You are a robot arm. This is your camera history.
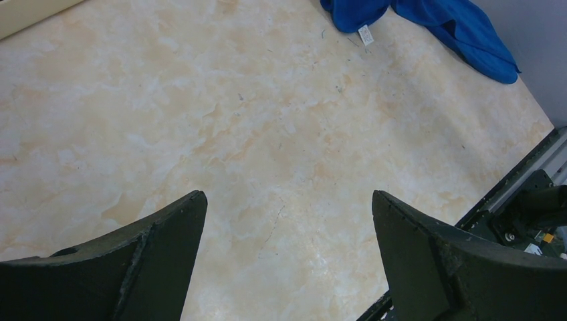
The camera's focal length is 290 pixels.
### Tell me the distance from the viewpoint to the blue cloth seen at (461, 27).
57.8 cm.

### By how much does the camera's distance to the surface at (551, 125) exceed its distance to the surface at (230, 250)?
29.3 cm.

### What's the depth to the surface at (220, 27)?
39.6 cm.

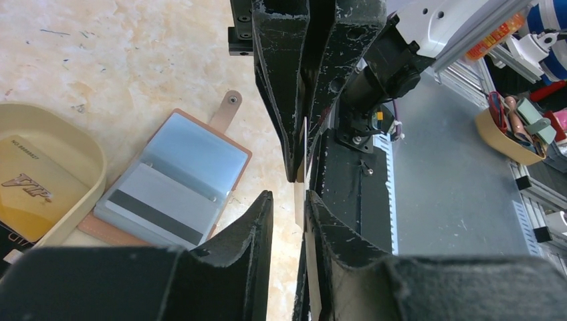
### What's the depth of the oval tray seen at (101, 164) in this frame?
24.0 cm.

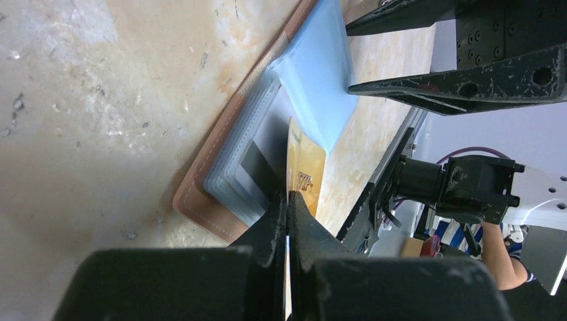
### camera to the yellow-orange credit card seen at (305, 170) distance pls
17.1 cm.

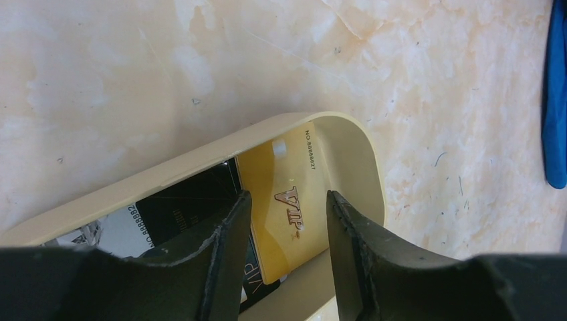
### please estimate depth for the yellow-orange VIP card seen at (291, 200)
16.9 cm.

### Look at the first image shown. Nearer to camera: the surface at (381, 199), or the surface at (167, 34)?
The surface at (381, 199).

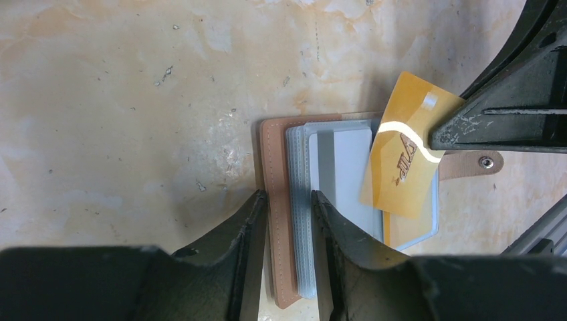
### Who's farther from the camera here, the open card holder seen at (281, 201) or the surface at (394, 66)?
The surface at (394, 66).

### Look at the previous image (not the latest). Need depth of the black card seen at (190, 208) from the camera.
14.2 cm.

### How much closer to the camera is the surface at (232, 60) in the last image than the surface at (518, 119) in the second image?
51.2 cm.

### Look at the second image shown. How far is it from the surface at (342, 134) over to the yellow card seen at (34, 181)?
36.3 cm.

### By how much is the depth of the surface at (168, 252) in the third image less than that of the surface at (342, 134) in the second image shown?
41.1 cm.

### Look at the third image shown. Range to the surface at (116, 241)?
10.0 cm.

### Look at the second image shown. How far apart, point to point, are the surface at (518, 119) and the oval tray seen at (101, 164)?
80.3 cm.

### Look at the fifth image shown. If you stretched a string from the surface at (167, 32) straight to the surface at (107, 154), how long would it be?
5.7 cm.

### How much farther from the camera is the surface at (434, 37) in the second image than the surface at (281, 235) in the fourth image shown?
18.5 cm.

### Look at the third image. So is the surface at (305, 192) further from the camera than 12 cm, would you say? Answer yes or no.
Yes.

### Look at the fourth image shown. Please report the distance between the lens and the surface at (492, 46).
29.6 cm.

